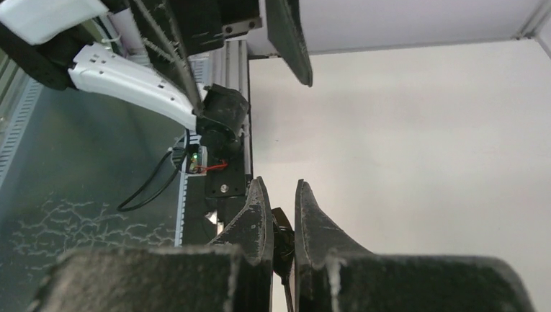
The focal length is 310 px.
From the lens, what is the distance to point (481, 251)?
1.599ft

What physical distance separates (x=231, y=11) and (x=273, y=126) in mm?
394

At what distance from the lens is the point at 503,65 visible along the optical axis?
0.69 m

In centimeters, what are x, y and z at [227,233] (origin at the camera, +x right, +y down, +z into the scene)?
(-1.3, 2.1, 8.6)

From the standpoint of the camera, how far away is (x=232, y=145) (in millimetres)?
551

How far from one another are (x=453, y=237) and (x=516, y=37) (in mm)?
621

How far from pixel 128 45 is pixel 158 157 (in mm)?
329

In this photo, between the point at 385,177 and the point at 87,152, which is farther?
the point at 87,152

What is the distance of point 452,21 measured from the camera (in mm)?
739

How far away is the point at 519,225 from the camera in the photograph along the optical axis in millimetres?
504

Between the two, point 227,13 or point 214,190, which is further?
point 214,190

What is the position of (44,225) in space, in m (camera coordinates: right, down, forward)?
(-0.397, 0.119, 0.549)

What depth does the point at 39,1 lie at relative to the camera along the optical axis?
0.35m

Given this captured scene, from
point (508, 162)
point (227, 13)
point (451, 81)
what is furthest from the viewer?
point (451, 81)

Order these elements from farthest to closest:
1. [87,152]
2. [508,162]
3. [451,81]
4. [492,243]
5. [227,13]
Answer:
[451,81], [87,152], [508,162], [492,243], [227,13]

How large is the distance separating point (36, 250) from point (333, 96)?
609mm

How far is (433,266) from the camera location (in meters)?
0.03

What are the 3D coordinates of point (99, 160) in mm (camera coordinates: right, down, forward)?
(-338, 8, 610)

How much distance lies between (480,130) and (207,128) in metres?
0.53

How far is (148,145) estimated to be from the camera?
2.041 feet

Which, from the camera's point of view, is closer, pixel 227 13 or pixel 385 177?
pixel 227 13

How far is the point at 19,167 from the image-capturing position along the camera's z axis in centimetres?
61.2

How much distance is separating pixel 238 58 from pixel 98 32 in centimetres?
31.0
